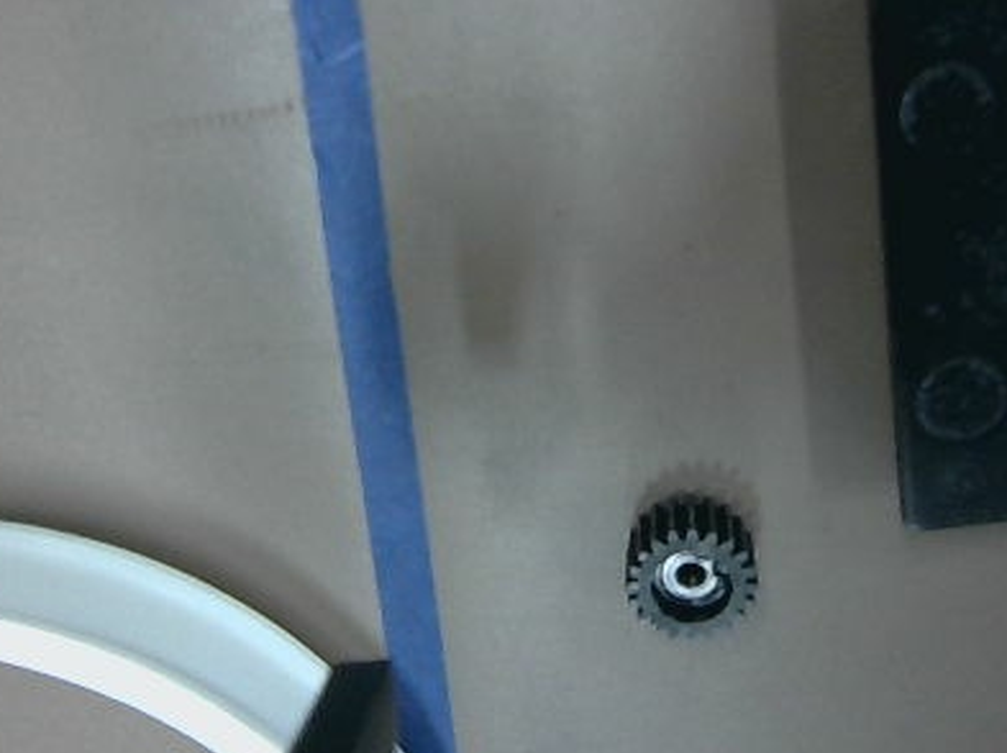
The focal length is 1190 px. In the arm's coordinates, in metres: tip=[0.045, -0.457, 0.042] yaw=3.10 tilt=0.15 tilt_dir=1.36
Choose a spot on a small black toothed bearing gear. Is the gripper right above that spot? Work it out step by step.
Small black toothed bearing gear: at (695, 574)
Where the gripper would land: (707, 562)
Gap right in the image ~ -0.002 m
Gap up in the image ~ -0.004 m
Image right, in the arm's axes = (cos(yaw), sin(yaw)) = (cos(3.10), sin(3.10)) = (-0.999, 0.042)
Image up, in the arm's axes = (-sin(yaw), cos(yaw)) = (-0.042, -0.999)
Move = gap right * image right + gap up * image up = -0.002 * (-0.999, 0.042) + (-0.004) * (-0.042, -0.999) = (0.002, 0.004) m
Target = tip + move = (0.045, -0.457) + (0.002, 0.004) = (0.047, -0.453) m
Distance to move = sqrt(0.002**2 + 0.004**2) = 0.004 m
Lined up (within 0.02 m)? 0.004 < 0.02, so yes
